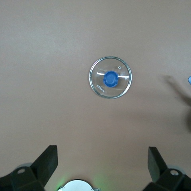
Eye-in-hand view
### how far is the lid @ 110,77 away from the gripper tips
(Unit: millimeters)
428

